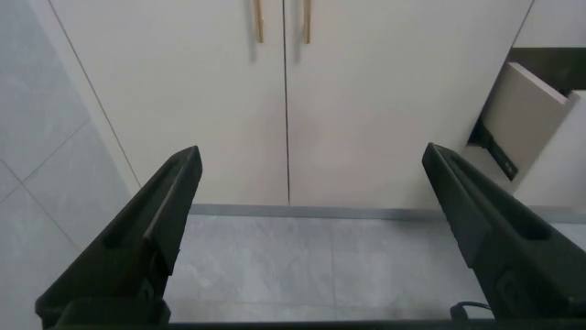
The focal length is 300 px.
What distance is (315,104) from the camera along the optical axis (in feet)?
1.940

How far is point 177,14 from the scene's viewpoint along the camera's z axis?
47.6cm

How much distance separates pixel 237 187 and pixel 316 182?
0.202 meters

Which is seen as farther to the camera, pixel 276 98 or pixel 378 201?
pixel 378 201

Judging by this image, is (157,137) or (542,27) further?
(157,137)

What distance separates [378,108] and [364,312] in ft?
1.589

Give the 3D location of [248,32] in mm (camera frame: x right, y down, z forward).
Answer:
(-73, -224, 495)

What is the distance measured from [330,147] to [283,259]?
13.94 inches

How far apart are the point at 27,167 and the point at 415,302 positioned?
2.774 feet

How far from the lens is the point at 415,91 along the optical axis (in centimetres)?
56.5

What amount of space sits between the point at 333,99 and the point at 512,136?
0.336 meters

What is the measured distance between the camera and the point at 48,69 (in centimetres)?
50.0

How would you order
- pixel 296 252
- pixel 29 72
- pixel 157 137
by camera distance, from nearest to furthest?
pixel 29 72 → pixel 157 137 → pixel 296 252

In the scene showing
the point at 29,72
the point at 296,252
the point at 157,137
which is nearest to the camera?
the point at 29,72

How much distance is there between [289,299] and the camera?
0.740 metres

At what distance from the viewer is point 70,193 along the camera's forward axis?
563 millimetres

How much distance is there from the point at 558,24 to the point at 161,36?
658mm

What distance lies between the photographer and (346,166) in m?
0.709

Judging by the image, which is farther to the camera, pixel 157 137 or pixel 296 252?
pixel 296 252

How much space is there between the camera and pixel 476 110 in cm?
59.2

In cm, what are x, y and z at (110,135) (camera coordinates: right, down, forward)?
(-39.8, -6.9, 64.4)

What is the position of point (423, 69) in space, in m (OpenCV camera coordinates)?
(0.237, -0.176, 0.534)

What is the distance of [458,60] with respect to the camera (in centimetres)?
52.3
